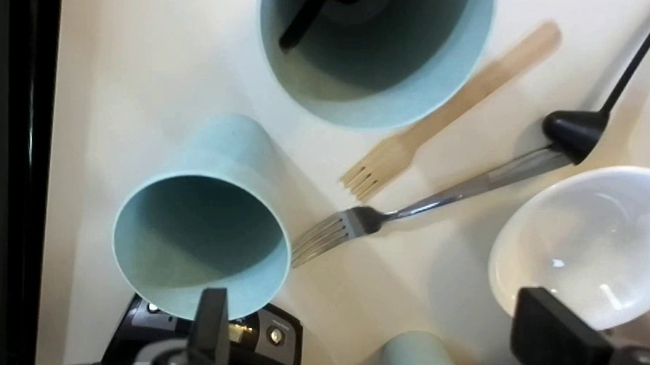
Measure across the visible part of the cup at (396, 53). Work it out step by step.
True span ≈ 8.6 cm
Edge pixels: (264, 53), (481, 53)
Span in the image = 481 - 264 = 217 px
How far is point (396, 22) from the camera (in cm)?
29.8
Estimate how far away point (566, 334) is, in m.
0.131
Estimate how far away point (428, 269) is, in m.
0.422
